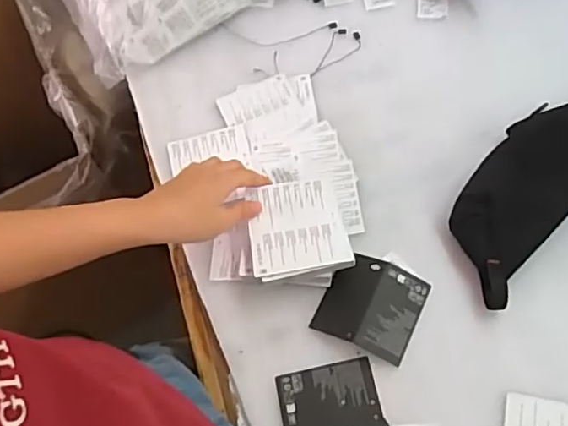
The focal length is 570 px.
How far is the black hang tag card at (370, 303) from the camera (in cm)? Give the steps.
Edges: (326, 289), (415, 329)
Real size ≈ 9.5 cm
Size in the image = √((415 − 326)² + (329 − 289)²) = 98 px
Depth = focal length × real size ÷ size in the image = 570 × 9.5 ÷ 98 = 55.3 cm
